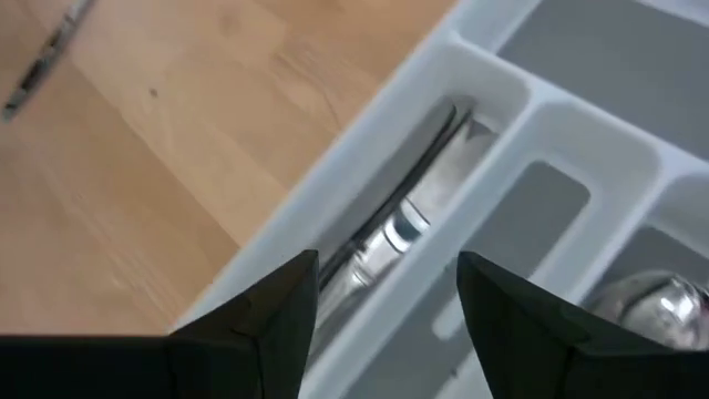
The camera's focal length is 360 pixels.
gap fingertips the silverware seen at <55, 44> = 40 cm.
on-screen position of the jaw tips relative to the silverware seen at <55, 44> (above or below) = Below.
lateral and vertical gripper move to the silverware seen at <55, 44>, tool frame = Left: 29 cm, up: 8 cm.
